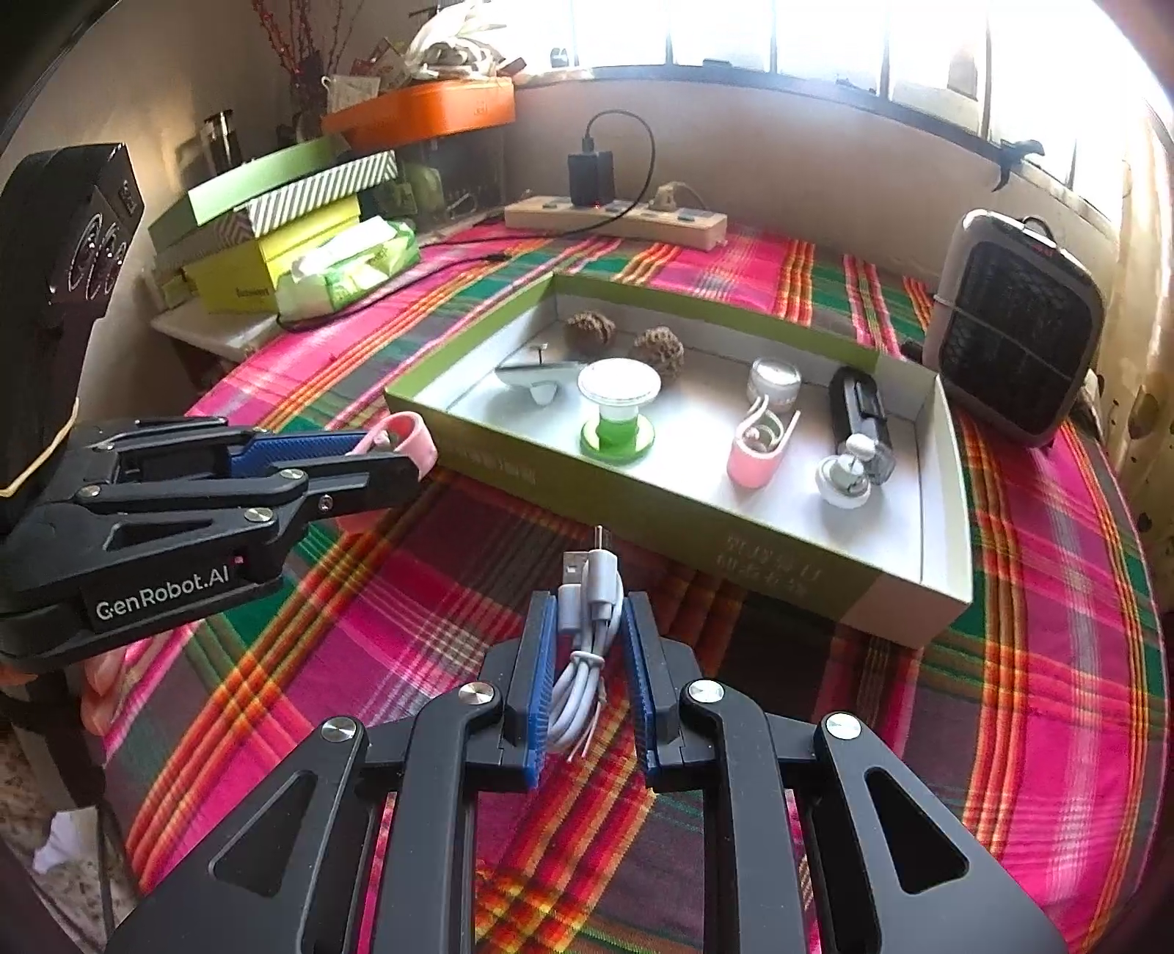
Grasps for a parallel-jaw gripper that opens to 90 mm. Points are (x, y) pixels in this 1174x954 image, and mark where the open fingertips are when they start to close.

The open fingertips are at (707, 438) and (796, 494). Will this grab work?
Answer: Yes

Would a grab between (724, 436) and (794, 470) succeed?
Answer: Yes

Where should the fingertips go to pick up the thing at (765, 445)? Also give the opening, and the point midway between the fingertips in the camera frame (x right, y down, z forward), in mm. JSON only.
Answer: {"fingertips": [[715, 435], [803, 473]], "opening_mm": 44, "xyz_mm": [78, -18, 191]}

